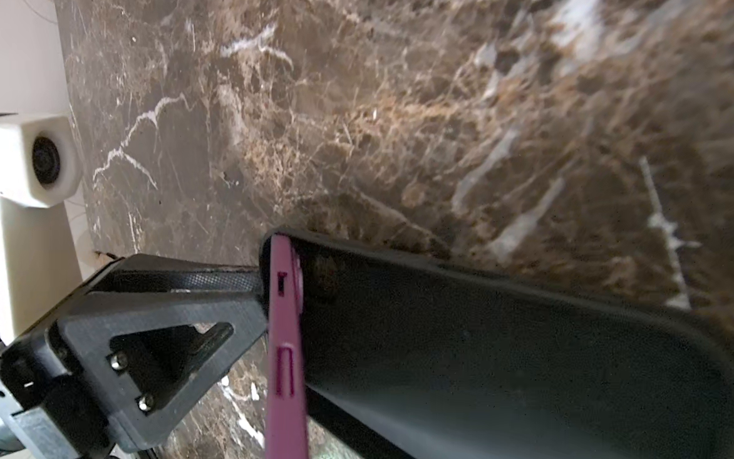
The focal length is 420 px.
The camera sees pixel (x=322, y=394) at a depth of 168mm.
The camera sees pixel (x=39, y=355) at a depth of 137mm.
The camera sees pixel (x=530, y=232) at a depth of 110mm.
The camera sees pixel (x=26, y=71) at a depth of 501mm.
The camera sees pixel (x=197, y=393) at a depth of 165mm.
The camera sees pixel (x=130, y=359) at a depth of 157mm.
